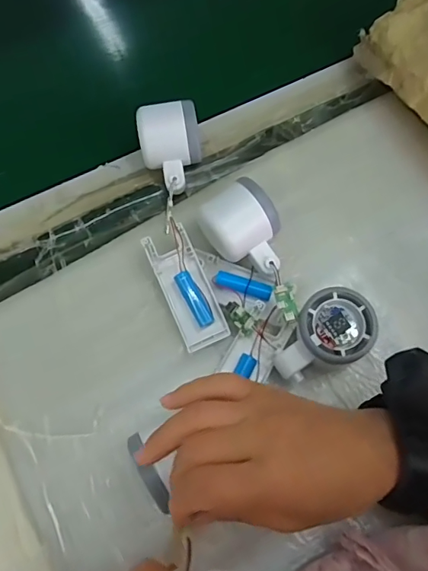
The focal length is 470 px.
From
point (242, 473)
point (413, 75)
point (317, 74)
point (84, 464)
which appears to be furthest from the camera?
point (317, 74)

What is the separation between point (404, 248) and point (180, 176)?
8.60 inches

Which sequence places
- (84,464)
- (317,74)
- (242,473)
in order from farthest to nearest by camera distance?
1. (317,74)
2. (84,464)
3. (242,473)

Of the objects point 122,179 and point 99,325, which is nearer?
point 99,325

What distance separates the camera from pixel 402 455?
0.275 metres

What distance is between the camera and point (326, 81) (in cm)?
49.5

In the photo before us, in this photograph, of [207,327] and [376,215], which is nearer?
[207,327]

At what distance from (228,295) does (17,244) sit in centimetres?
20.0

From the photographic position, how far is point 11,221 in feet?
1.451

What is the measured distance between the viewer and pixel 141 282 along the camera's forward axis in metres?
0.411

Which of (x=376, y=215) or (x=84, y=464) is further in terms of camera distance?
(x=376, y=215)

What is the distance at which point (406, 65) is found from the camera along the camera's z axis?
0.420m

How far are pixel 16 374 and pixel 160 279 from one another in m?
0.140

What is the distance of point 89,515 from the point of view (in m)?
0.365

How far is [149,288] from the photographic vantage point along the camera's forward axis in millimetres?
409

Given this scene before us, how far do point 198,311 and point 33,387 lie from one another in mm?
147

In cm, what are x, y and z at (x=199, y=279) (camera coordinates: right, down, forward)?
(-1.2, -0.6, 40.4)

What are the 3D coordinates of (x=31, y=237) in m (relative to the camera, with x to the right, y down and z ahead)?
(-0.169, -0.045, 0.436)

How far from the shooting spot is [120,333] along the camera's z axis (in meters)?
0.402

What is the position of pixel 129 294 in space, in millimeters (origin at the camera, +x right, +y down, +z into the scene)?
(-74, 7, 409)

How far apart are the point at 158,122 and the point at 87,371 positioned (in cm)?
22.6

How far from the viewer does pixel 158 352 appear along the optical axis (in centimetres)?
39.8

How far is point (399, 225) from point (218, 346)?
8.03 inches
